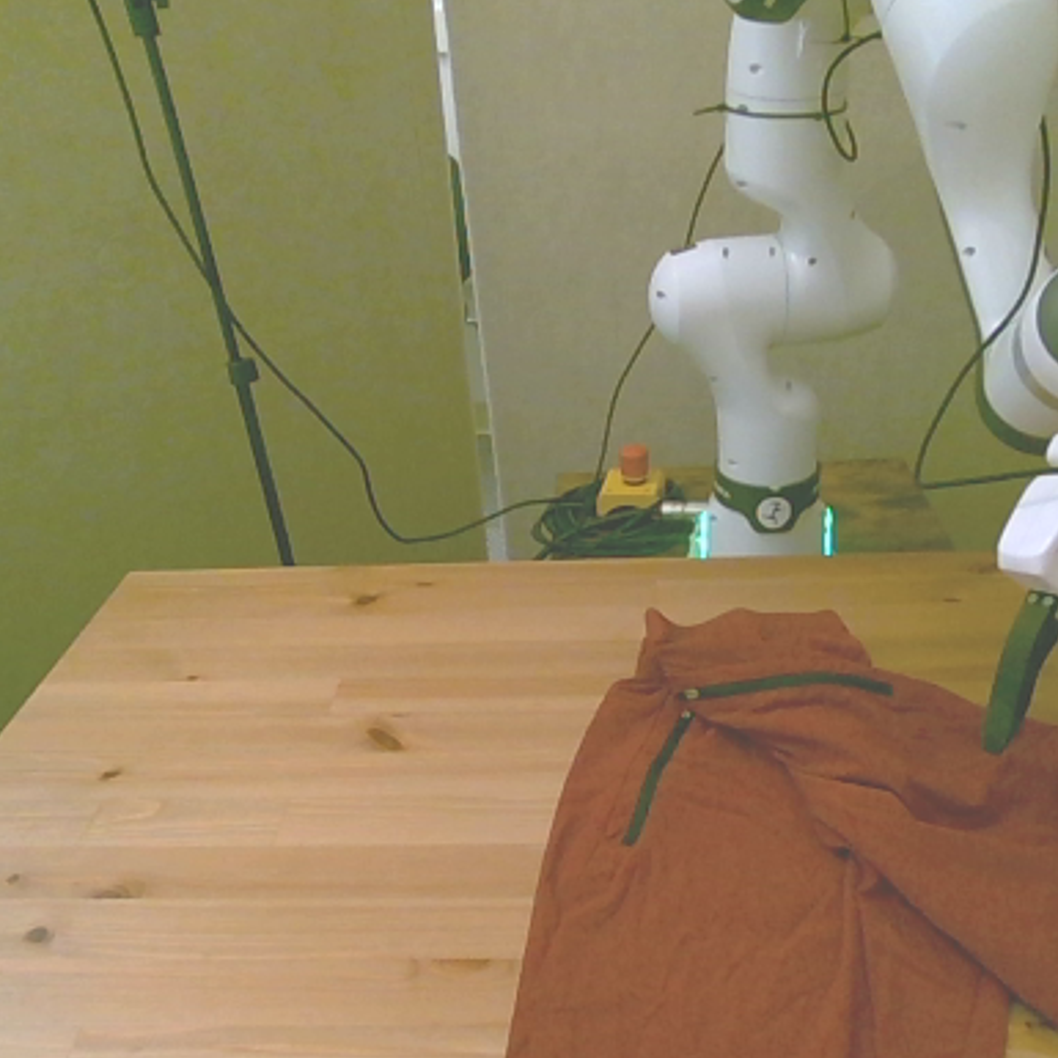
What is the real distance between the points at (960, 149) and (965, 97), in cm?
4.1
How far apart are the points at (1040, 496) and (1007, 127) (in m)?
0.284
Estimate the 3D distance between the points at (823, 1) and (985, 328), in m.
0.281
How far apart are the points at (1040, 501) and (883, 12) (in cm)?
36.6
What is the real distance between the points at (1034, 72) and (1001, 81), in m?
0.024
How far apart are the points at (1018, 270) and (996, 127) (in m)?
0.101
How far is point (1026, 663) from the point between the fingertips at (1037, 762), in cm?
7.3
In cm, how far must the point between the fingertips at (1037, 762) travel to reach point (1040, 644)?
8.3
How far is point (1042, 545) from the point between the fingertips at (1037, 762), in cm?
14.6
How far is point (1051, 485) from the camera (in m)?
0.643
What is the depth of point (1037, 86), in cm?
71.8
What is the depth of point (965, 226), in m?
0.788
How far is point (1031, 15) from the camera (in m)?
0.685
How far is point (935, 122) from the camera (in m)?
0.740
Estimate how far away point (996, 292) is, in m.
0.788
